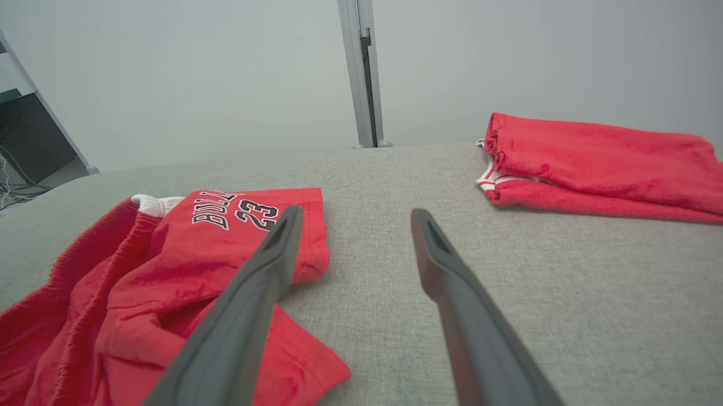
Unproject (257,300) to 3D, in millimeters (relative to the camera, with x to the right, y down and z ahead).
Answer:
(-25, 26, 68)

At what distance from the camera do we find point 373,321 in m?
0.177

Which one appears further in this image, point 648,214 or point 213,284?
point 648,214

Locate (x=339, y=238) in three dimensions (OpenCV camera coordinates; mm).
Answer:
(-18, 35, 244)

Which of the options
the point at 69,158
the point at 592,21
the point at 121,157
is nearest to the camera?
the point at 592,21

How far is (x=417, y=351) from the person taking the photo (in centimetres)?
15.9

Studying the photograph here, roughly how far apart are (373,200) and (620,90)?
25.85 inches

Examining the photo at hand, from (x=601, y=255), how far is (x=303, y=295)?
219 millimetres

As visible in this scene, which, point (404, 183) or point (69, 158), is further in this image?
point (69, 158)

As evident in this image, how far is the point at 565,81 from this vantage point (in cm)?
58.3

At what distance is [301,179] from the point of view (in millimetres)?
352

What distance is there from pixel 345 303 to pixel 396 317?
0.119 ft

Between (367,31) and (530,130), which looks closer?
(530,130)

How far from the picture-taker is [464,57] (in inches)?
23.40

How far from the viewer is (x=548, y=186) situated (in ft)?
0.795

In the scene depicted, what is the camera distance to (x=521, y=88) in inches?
23.92

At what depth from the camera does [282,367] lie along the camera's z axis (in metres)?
0.138

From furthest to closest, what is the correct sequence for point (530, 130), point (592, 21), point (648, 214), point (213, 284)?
1. point (592, 21)
2. point (530, 130)
3. point (648, 214)
4. point (213, 284)

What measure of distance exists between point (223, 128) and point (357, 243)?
0.698m

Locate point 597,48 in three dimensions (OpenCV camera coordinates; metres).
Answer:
(0.480, -0.301, 0.540)

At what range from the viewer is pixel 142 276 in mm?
170

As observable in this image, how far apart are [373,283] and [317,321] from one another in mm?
46

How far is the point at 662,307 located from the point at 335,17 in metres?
0.660
